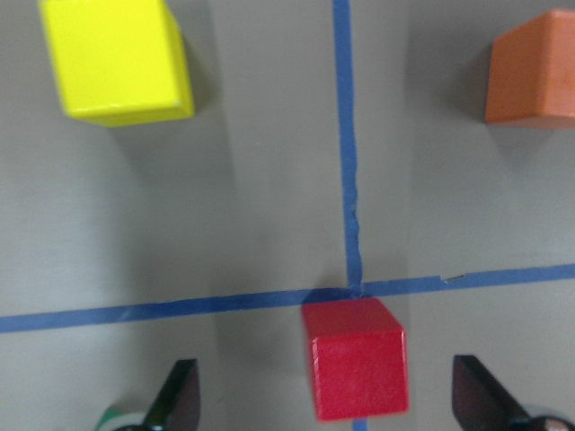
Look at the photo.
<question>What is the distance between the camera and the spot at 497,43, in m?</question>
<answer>It's about 0.235 m away.</answer>
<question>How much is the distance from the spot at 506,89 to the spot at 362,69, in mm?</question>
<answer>It comes to 79 mm.</answer>
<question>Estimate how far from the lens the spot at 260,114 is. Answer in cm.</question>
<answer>Maybe 23.4 cm.</answer>
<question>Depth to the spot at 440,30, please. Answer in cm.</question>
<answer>Roughly 23.7 cm.</answer>
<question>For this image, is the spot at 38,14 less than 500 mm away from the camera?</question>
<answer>Yes</answer>
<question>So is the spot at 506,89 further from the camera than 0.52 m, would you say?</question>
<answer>No</answer>
